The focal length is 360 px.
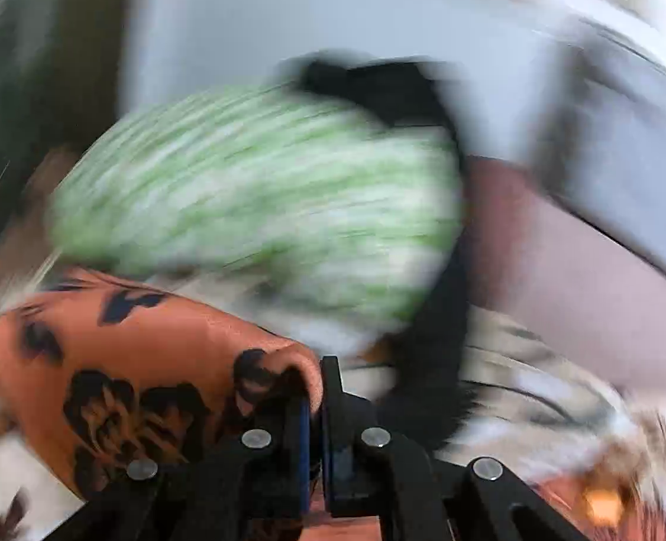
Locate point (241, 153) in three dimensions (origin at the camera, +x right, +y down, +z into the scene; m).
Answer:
(-0.090, -0.117, 0.341)

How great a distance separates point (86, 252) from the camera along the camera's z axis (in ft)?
1.148

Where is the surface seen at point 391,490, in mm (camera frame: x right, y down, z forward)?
(12, 43, 61)

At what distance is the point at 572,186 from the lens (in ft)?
1.663

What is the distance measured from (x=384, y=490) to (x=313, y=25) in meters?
0.812

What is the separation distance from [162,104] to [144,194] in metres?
0.168

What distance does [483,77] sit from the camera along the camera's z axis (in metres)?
0.598

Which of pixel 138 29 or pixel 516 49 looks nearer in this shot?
pixel 516 49

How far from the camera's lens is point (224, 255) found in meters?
0.363

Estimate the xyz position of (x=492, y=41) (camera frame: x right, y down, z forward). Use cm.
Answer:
(31.9, -44.4, 55.7)

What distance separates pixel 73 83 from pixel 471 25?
0.882m

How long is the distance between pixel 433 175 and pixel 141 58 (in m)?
0.846

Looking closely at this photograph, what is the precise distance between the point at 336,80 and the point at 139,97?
2.258 feet

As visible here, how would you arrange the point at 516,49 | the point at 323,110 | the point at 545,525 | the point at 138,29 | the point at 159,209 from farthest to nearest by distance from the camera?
the point at 138,29 → the point at 516,49 → the point at 323,110 → the point at 159,209 → the point at 545,525

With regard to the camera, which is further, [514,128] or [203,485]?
[514,128]

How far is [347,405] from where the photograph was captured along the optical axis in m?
0.094

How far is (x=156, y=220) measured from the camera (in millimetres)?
331

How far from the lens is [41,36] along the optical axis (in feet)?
1.500

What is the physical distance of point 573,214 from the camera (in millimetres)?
523

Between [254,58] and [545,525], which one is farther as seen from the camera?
[254,58]

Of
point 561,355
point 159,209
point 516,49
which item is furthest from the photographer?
point 516,49

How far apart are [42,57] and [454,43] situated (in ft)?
2.852

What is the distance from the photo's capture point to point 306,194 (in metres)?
0.345
